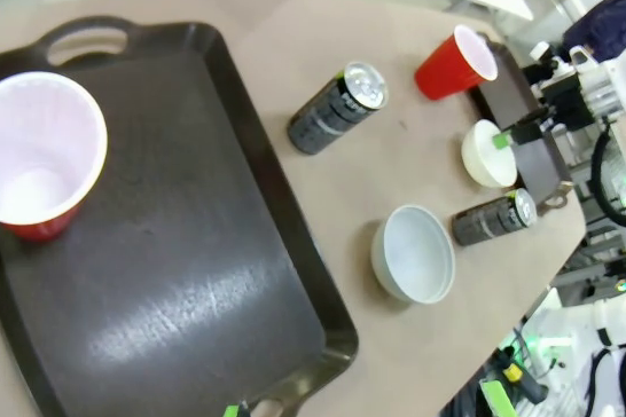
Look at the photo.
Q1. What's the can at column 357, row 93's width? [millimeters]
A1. 47 mm.

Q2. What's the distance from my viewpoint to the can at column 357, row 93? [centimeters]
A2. 36.0 cm.

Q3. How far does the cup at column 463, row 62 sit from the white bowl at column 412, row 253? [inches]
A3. 11.4 in.

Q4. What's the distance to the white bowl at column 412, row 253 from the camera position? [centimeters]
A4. 50.4 cm.

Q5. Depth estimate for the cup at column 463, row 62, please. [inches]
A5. 21.4 in.

